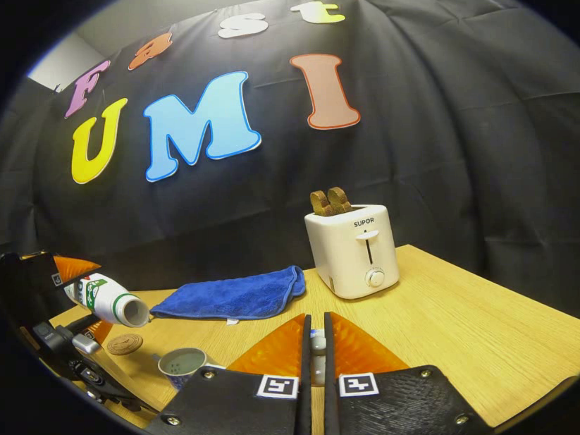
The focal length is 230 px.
From the white toaster at x=355, y=249 to the blue cloth at x=232, y=295 it is 0.26 meters.
The range offset of the blue cloth at x=232, y=295 beyond the spot at x=356, y=225 is 0.08 meters.
The range from the camera to the white toaster at x=355, y=249 is 0.34 meters.
The spot at x=395, y=172 and the spot at x=323, y=292 sit about 0.44 meters from each other.
From the lens, the spot at x=423, y=111 is about 0.50 meters away.
